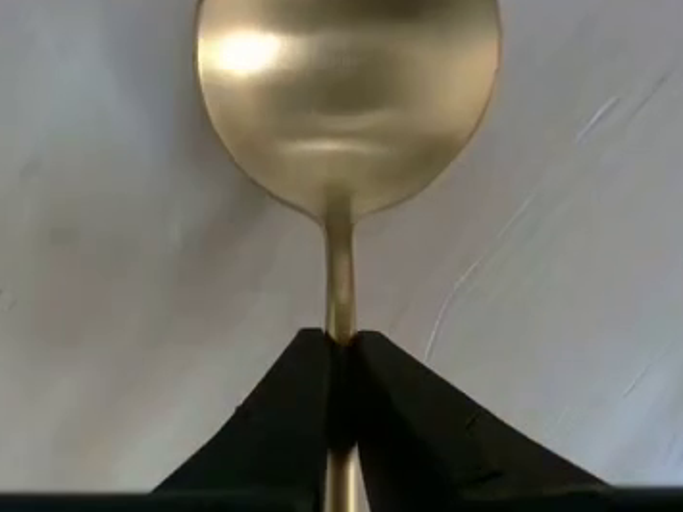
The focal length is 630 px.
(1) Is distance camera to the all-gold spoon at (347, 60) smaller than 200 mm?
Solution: yes
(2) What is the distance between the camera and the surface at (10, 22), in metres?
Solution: roughly 0.101 m
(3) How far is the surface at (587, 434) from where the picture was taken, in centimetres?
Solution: roughly 14.1 cm
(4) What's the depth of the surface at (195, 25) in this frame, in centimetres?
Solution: roughly 10.2 cm
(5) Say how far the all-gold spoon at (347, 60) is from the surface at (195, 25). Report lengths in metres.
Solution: roughly 0.026 m
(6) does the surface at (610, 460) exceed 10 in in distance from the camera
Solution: no
